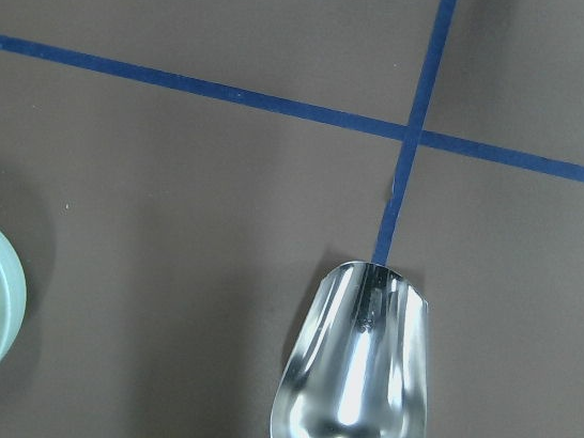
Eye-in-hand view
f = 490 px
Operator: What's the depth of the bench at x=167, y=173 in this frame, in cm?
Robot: 33.8
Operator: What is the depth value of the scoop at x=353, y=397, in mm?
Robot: 320
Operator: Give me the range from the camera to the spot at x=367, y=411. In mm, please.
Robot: 320
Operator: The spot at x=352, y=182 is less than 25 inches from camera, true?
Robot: yes
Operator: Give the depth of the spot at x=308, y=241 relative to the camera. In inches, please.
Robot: 13.4
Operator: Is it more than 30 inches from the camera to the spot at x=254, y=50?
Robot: no
